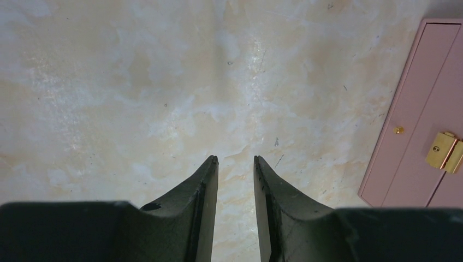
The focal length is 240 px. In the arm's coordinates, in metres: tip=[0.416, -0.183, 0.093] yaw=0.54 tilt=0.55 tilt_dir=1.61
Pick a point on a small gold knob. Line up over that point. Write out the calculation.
Small gold knob: pixel (397, 129)
Spot straight below the gripper: (212, 121)
Gap right in the image ≈ 0.208 m
Gap up in the image ≈ -0.024 m
Image right, in the arm's axes = (cos(yaw), sin(yaw)) = (cos(0.54), sin(0.54)) = (0.858, 0.514)
Image up, in the arm's axes = (-sin(yaw), cos(yaw)) = (-0.514, 0.858)
Move = gap right * image right + gap up * image up = 0.208 * (0.858, 0.514) + (-0.024) * (-0.514, 0.858) = (0.191, 0.086) m
Target = tip + move = (0.416, -0.183) + (0.191, 0.086) = (0.607, -0.097) m
Length of the move = sqrt(0.191^2 + 0.086^2) = 0.209 m
Lined up already (within 0.02 m)? 0.209 >= 0.02, so no
